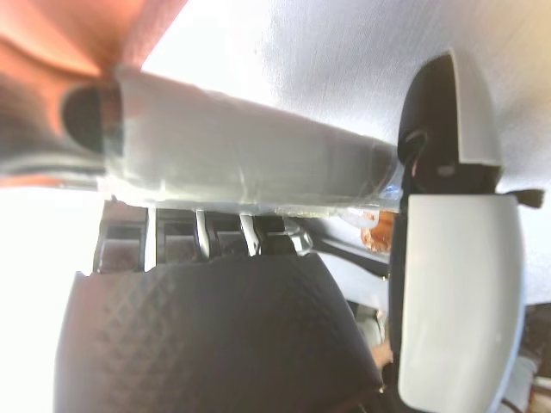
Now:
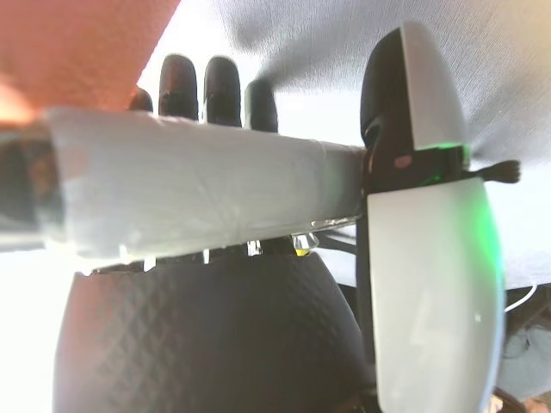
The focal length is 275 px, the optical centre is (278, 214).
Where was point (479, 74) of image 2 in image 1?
[496, 86]
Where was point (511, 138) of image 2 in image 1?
[517, 152]
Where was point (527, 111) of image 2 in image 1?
[536, 127]
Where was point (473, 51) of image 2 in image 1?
[494, 63]
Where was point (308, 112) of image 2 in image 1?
[326, 109]
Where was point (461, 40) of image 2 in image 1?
[484, 51]
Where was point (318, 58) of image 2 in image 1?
[345, 56]
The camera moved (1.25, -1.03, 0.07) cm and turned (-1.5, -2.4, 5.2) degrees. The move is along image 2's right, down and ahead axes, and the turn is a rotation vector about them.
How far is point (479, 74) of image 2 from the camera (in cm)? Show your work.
Match in image 1: (496, 86)
Lens distortion: too large to triangulate
Estimated depth ~ 11.8 cm
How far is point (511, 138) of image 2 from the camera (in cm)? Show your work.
Match in image 1: (517, 152)
Lens distortion: too large to triangulate
Estimated depth ~ 14.6 cm
